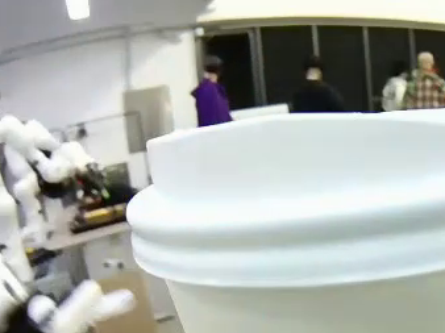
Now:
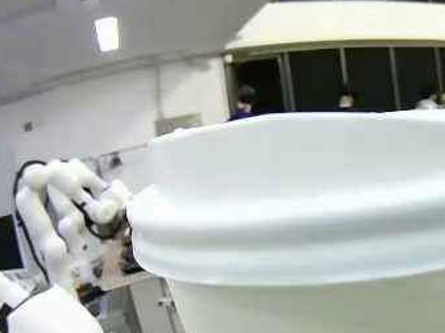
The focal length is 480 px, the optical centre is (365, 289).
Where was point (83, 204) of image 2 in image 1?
[36, 163]
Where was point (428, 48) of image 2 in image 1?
[402, 28]
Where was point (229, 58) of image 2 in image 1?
[200, 31]
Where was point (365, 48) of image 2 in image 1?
[338, 26]
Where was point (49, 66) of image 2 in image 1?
[19, 33]
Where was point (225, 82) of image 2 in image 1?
[195, 55]
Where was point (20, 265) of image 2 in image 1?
out of view
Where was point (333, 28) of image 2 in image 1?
[307, 4]
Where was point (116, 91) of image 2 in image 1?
[85, 61]
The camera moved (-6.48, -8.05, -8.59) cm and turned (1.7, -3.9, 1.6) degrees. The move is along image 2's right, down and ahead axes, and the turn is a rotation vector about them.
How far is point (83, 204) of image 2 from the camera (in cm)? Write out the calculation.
Same point in image 1: (36, 163)
Lens distortion: too large to triangulate
Depth ≈ 208.1 cm
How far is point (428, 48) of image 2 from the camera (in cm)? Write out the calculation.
Same point in image 1: (402, 28)
Lens distortion: too large to triangulate
Depth ≈ 625.9 cm
